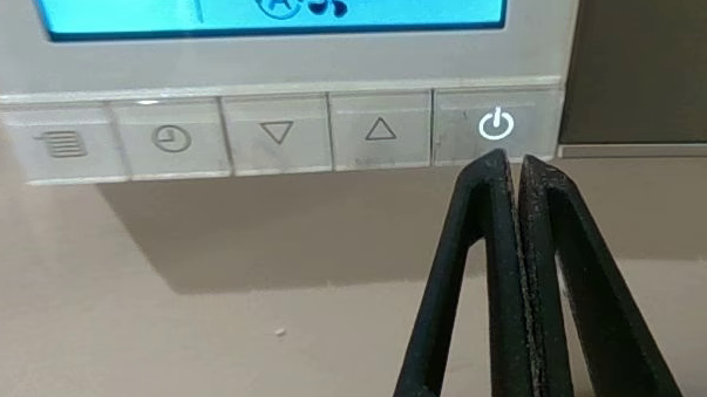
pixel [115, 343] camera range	17.7 centimeters.
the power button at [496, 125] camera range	11.8 centimeters.
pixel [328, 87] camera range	11.5 centimeters.
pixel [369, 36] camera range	11.0 centimeters.
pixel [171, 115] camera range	11.7 centimeters.
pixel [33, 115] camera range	11.7 centimeters.
